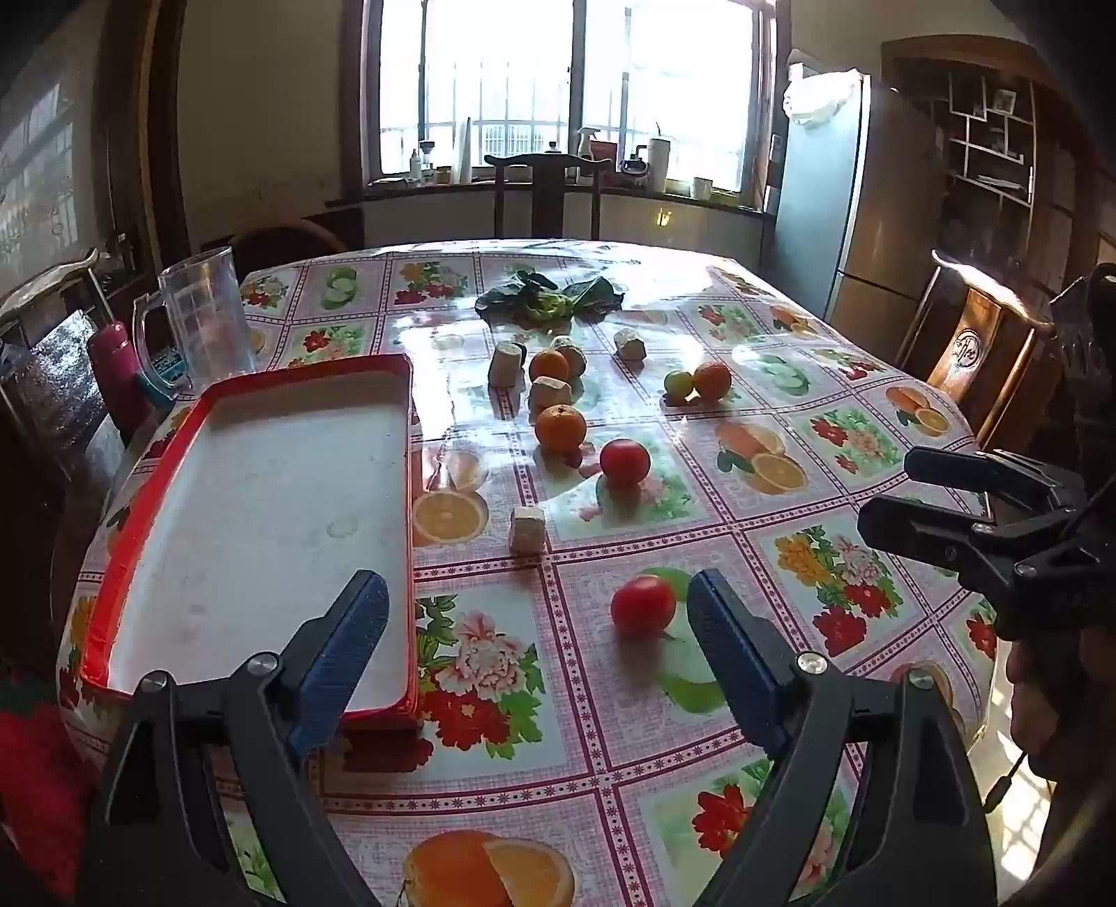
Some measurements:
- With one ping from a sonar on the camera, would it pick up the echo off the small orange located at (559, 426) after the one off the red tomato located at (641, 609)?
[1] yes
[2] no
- 1
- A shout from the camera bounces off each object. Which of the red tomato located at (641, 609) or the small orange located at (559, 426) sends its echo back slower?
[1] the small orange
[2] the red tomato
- 1
